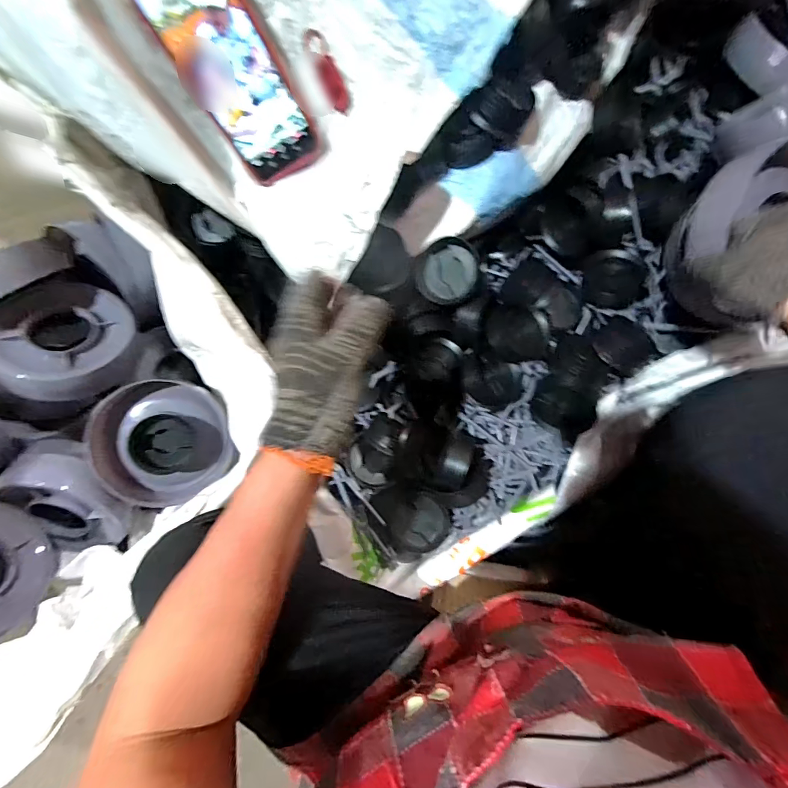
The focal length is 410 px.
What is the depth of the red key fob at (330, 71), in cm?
38.2
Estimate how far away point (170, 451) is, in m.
0.514
